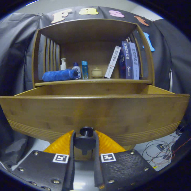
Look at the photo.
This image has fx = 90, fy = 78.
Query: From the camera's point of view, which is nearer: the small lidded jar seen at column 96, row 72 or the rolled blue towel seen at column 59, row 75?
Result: the rolled blue towel
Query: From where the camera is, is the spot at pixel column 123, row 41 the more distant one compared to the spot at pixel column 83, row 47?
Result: no
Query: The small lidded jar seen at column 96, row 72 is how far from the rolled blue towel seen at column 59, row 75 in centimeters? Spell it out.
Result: twenty-six centimetres
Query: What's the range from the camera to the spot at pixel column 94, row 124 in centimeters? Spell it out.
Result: fifteen centimetres
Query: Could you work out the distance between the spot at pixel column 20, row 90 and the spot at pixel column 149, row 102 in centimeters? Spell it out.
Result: eighty-eight centimetres
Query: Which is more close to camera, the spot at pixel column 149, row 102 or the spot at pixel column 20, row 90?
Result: the spot at pixel column 149, row 102
